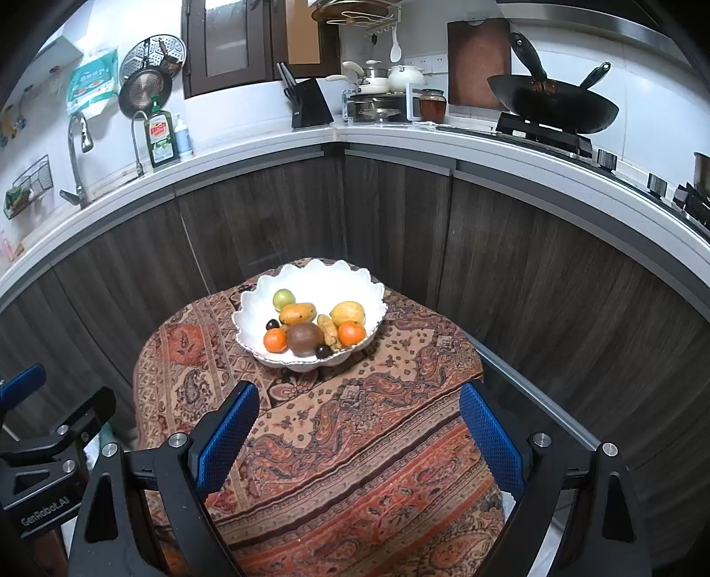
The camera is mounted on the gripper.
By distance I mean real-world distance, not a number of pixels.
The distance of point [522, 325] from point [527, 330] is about 1.4 cm.
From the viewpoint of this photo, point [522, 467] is 5.9 cm away.
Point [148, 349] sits 47.7 cm from the camera.
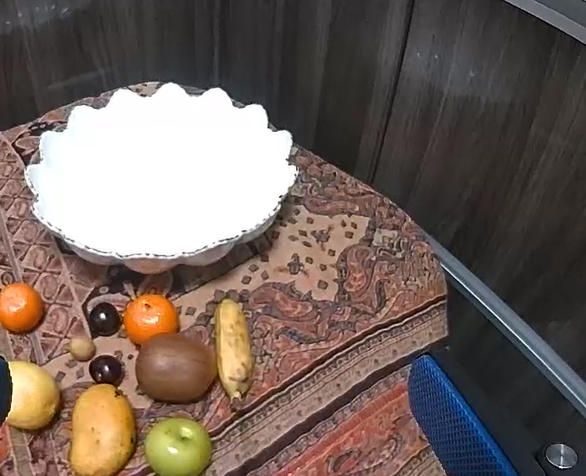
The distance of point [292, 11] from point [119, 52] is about 28.7 cm.
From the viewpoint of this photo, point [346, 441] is 36.6 cm away.
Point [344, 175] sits 59.8 cm from the camera.
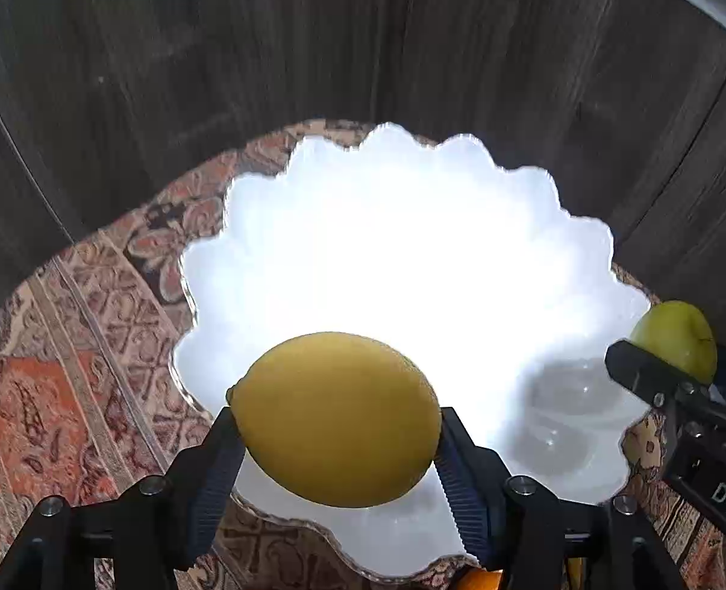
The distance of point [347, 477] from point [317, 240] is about 18.9 cm.
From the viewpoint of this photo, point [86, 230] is 30.3 cm away.
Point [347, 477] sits 8.1 cm from the camera.
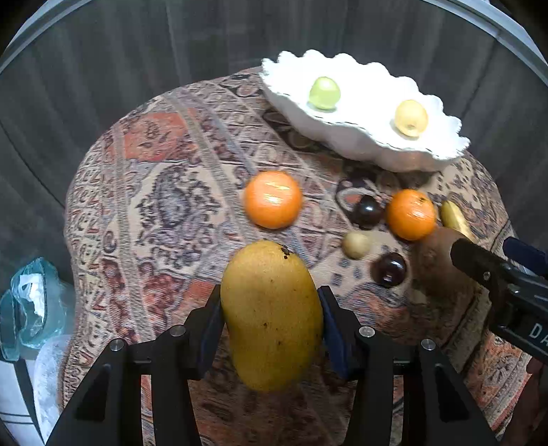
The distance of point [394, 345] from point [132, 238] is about 19.7 cm.
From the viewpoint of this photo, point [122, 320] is 12.3 cm away.
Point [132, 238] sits 15.9 cm from the camera.
